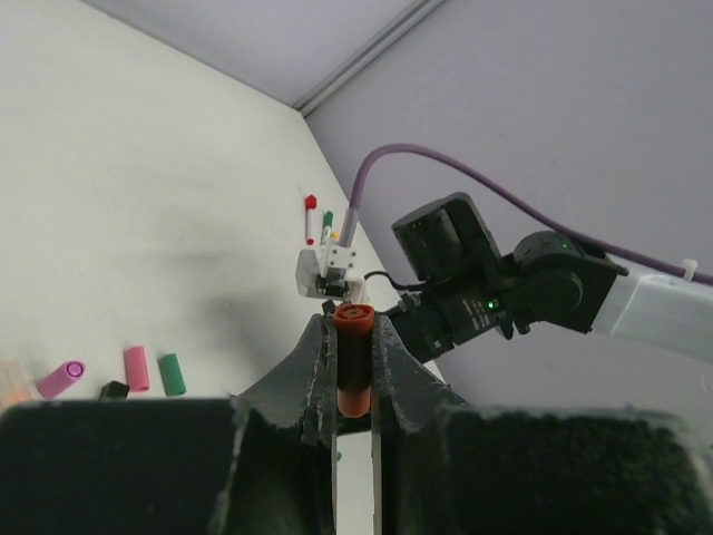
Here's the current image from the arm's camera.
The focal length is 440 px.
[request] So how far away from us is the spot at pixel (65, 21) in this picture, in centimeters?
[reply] 42.8 centimeters
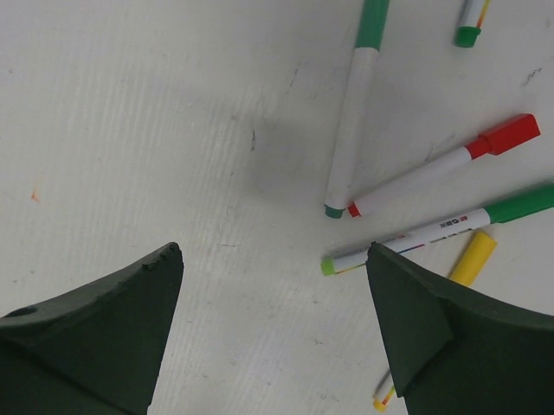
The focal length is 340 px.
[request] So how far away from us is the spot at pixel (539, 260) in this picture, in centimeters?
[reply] 20.0 centimeters
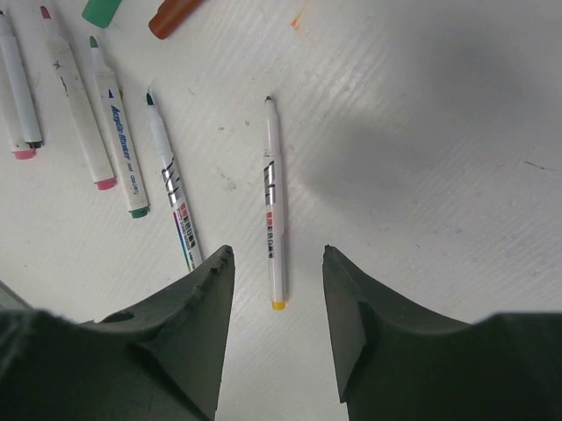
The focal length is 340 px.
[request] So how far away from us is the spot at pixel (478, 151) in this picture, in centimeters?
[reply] 16.2 centimeters
